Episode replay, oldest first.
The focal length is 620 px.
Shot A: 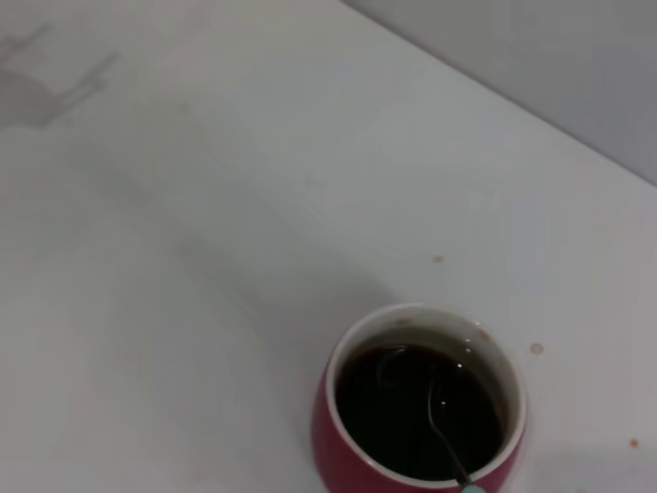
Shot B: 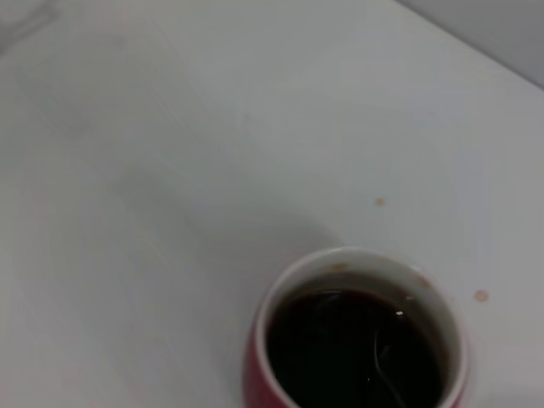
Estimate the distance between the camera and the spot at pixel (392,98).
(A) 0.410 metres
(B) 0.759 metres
(A)
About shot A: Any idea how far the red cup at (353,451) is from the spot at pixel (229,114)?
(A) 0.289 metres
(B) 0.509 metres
(A)
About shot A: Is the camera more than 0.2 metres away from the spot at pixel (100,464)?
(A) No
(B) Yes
(B)
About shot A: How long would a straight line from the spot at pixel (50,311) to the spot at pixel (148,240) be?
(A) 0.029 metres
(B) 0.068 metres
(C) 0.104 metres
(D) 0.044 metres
(B)
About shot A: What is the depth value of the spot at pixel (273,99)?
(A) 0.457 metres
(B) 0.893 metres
(A)
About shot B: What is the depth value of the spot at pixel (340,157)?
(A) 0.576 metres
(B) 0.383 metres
(B)
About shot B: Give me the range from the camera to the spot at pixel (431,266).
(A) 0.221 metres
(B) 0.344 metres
(B)
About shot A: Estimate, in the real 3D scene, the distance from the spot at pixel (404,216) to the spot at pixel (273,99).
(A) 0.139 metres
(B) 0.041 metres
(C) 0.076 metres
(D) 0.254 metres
(A)
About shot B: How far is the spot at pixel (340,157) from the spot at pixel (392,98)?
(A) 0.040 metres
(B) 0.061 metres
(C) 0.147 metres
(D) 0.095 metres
(B)
